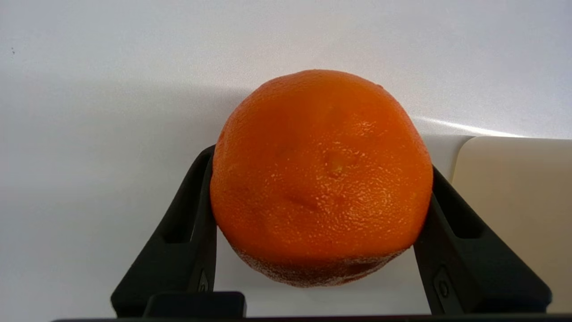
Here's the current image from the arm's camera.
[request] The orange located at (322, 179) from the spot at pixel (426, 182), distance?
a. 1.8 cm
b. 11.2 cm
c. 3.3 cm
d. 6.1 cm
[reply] c.
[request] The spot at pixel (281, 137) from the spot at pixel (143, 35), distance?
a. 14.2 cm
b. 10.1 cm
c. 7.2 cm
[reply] b.
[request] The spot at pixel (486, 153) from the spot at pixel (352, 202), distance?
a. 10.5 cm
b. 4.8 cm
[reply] a.
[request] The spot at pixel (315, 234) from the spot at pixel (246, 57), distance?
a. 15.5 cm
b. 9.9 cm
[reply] b.
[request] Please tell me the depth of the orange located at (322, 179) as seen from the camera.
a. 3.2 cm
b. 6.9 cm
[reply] b.
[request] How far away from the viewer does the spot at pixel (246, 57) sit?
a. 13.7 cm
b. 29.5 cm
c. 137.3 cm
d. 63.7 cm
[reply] a.
